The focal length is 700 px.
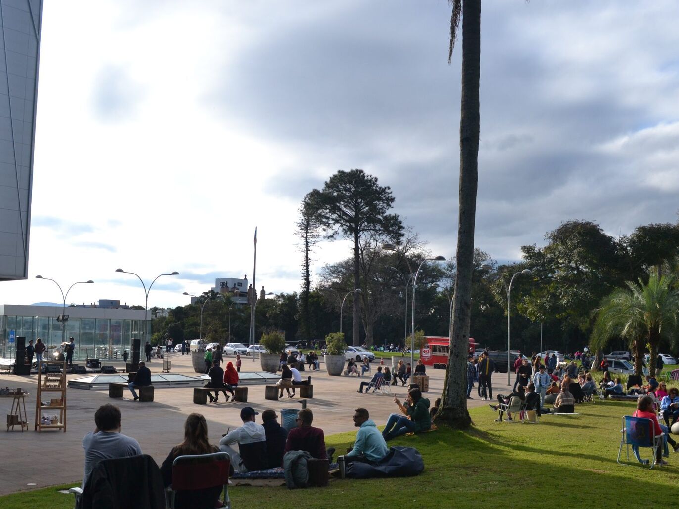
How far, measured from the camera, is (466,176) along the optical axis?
14516mm

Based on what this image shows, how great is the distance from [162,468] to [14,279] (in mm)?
34755

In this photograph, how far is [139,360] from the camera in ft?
144

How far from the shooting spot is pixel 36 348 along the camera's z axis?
117ft

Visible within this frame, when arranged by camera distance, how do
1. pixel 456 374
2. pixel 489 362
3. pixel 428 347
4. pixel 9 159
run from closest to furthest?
pixel 456 374, pixel 489 362, pixel 9 159, pixel 428 347

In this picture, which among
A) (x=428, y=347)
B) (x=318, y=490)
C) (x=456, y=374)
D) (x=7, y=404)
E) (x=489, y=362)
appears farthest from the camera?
(x=428, y=347)

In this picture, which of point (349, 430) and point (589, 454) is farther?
point (349, 430)

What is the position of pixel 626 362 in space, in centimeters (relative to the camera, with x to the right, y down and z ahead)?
(1861, 701, 4698)

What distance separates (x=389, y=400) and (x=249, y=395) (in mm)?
5183

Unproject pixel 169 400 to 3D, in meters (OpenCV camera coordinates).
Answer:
(-5.71, 4.89, 23.24)

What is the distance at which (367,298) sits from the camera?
67.9 m

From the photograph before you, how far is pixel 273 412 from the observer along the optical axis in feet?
30.7

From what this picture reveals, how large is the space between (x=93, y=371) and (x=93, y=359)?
266 centimetres

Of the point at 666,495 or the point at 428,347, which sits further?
the point at 428,347

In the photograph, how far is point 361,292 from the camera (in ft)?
223

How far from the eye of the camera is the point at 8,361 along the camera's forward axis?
42.6 metres

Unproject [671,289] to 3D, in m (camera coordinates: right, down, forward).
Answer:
(24.78, 2.61, 54.49)

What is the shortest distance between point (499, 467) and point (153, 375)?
23.7 metres

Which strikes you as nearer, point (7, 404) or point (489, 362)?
point (7, 404)

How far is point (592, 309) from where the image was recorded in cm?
4641

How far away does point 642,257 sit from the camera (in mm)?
47233

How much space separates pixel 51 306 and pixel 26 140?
1300cm

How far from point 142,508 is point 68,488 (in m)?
4.38
